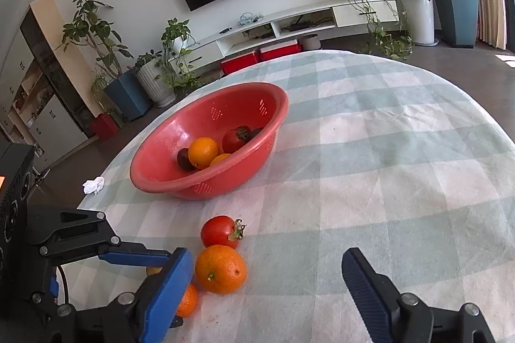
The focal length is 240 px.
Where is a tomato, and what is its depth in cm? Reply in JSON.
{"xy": [224, 231], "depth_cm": 18.5}
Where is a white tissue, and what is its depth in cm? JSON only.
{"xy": [92, 185], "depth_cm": 36.7}
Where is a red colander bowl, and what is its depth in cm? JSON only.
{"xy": [253, 104], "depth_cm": 29.8}
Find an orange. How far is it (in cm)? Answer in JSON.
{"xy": [220, 268], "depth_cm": 15.8}
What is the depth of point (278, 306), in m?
0.15
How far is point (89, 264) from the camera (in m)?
0.25
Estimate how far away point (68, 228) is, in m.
0.14
